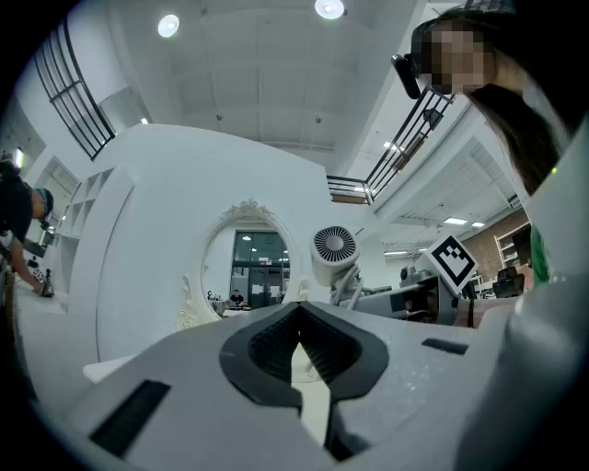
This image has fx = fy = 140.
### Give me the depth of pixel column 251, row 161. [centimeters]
Its depth is about 96.7cm.

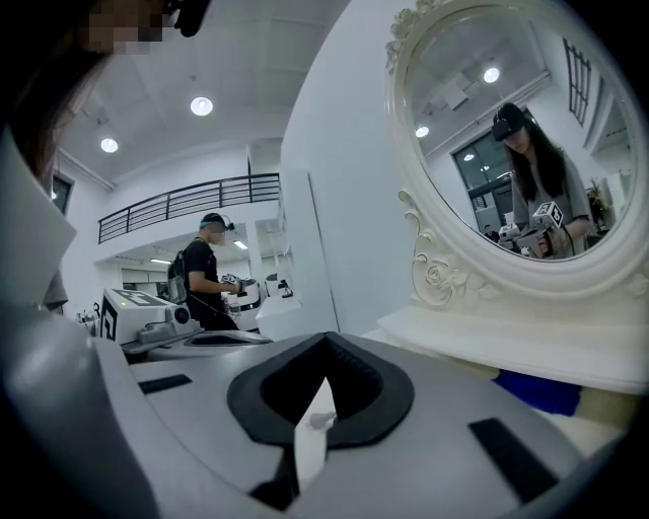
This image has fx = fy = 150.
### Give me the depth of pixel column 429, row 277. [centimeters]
Its depth is about 32.0cm.

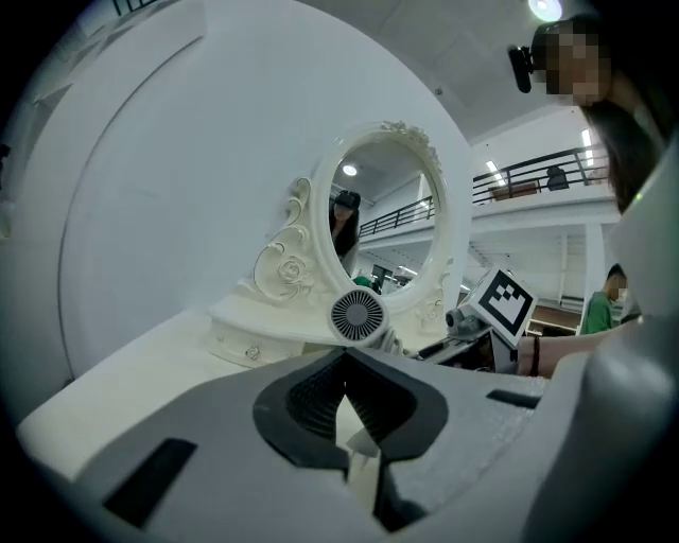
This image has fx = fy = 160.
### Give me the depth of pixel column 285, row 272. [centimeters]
Its depth is about 34.9cm.

